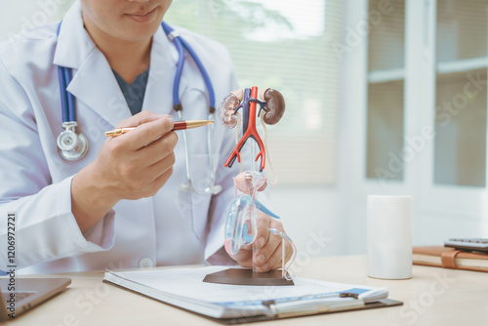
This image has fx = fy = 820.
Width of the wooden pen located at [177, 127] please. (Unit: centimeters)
1.0 centimeters
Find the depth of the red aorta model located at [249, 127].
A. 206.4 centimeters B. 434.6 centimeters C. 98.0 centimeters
C
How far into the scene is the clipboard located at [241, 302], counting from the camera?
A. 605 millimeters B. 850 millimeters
B
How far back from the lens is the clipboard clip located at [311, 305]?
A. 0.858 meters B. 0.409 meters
A
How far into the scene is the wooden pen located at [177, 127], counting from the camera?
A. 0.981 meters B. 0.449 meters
A
